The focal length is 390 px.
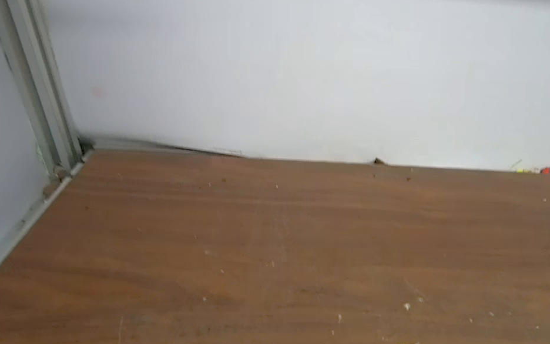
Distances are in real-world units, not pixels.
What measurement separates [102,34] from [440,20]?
0.346m

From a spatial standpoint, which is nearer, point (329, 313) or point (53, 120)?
point (329, 313)

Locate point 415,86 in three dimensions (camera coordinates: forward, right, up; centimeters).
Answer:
(45.0, 15.7, 8.6)

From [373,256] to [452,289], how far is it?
2.64 inches

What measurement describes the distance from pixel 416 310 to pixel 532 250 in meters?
0.143

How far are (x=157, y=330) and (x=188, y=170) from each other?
209 millimetres

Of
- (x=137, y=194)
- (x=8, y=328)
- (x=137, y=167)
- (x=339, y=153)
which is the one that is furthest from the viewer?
(x=339, y=153)

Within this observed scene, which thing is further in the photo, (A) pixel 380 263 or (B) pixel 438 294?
(A) pixel 380 263

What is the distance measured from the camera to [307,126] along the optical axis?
476 millimetres

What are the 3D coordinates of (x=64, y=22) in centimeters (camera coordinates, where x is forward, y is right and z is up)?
(44.2, -21.0, 13.6)

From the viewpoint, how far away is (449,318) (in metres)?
0.266

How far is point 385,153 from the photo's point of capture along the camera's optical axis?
0.484m

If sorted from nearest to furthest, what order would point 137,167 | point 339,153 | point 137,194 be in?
1. point 137,194
2. point 137,167
3. point 339,153

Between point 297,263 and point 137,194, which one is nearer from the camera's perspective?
point 297,263

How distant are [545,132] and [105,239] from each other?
1.613ft

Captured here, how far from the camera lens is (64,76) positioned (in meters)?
0.465

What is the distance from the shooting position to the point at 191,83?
0.461m

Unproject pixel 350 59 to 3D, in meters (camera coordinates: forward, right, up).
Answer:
(0.442, 0.083, 0.109)

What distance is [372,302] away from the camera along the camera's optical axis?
10.98 inches

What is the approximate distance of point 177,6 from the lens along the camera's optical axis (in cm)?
42.9

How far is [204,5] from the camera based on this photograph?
1.403ft

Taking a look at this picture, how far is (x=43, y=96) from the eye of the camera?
44.9 cm

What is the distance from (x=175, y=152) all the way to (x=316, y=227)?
202 mm
